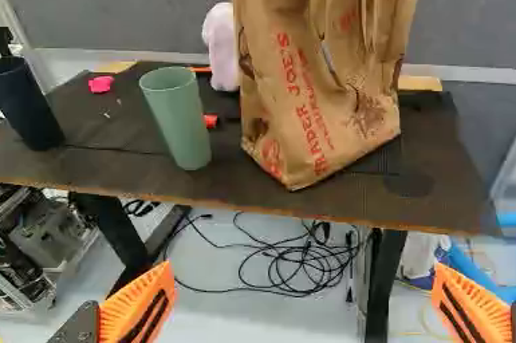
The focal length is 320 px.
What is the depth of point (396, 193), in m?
0.548
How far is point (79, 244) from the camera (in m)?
1.170
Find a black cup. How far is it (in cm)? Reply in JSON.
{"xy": [7, 79], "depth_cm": 56.3}
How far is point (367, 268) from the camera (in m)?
1.188
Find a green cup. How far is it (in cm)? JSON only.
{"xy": [172, 91], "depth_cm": 49.3}
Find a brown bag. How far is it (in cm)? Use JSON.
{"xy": [323, 28], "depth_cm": 45.6}
